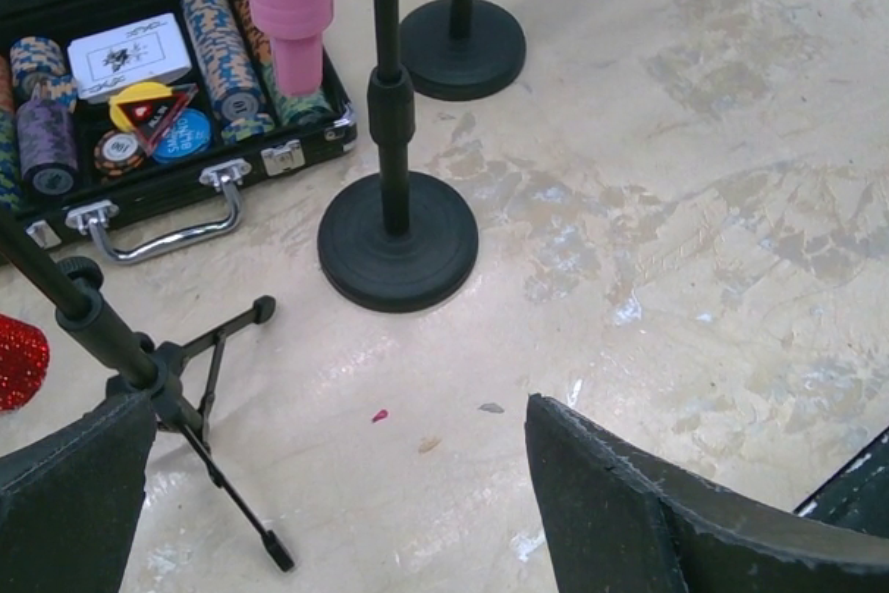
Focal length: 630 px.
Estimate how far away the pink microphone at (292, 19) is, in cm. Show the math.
Real span ≈ 2.9 cm
Edge pixels: (253, 19), (330, 19)
Span in pixels = 330 − 253 = 77 px
Distance = focal length × real span / span in pixels = 630 × 2.9 / 77 = 23.7 cm
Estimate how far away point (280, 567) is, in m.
0.34
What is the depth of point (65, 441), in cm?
10.8
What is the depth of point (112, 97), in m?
0.50
